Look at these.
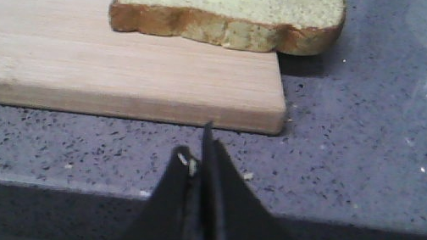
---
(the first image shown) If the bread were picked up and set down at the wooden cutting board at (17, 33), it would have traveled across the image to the left.
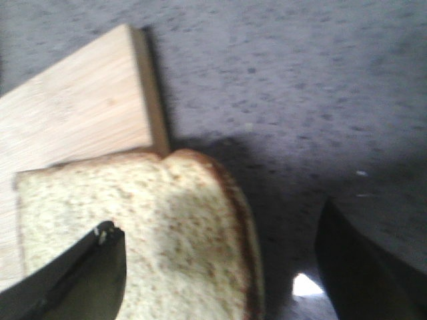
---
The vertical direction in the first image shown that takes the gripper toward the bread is up.
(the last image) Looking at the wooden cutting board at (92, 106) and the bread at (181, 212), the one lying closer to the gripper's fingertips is the bread.
